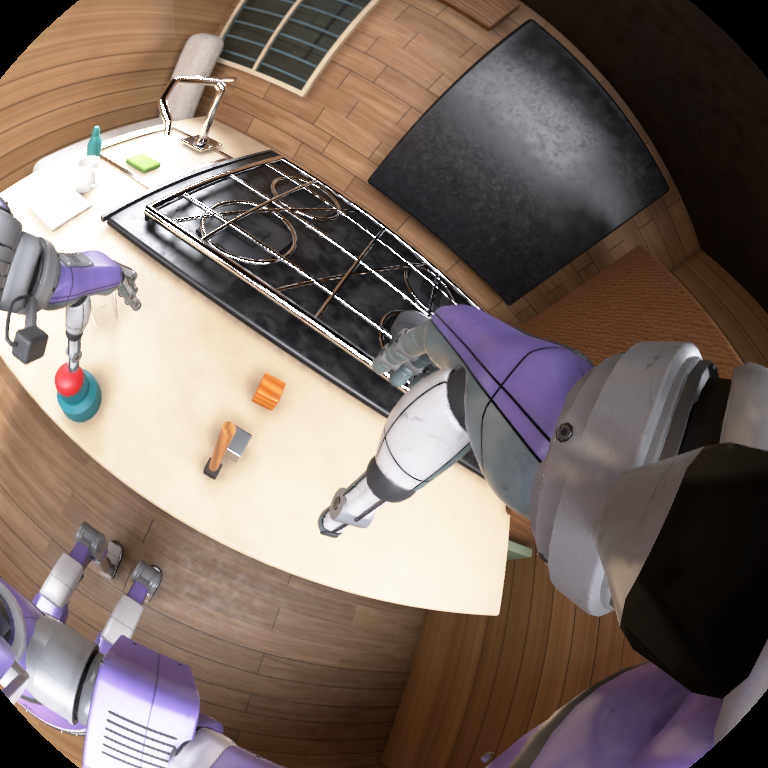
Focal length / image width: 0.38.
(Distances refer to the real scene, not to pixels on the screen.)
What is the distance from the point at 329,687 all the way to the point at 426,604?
115.6 cm

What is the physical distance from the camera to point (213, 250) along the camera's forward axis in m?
0.560

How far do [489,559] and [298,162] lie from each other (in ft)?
6.966

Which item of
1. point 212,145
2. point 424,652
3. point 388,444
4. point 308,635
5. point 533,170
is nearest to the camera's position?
point 388,444

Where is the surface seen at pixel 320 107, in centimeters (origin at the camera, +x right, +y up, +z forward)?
(-34.9, 151.9, 109.2)

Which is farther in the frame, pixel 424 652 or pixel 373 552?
pixel 424 652

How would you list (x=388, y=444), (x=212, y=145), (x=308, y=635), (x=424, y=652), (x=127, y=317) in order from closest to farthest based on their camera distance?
(x=388, y=444), (x=127, y=317), (x=212, y=145), (x=308, y=635), (x=424, y=652)

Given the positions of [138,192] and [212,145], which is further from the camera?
[212,145]

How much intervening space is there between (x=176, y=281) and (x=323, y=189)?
754mm

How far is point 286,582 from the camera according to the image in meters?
1.138

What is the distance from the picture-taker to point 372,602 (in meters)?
1.317

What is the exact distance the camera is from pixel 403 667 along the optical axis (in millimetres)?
1174

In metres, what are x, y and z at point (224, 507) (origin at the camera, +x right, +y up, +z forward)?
(-0.279, -0.216, 0.434)

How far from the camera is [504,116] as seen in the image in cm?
83.2

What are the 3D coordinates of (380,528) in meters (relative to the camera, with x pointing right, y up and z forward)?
(-0.008, -0.317, 0.597)

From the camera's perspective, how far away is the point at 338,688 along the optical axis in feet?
3.076

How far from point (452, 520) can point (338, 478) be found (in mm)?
353

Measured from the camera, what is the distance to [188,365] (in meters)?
0.498

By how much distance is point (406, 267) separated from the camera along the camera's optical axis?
106.3cm

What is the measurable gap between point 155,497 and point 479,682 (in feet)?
5.279

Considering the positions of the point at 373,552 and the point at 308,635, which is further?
the point at 308,635

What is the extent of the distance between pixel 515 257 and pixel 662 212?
41.96 inches

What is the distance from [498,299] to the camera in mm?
1777
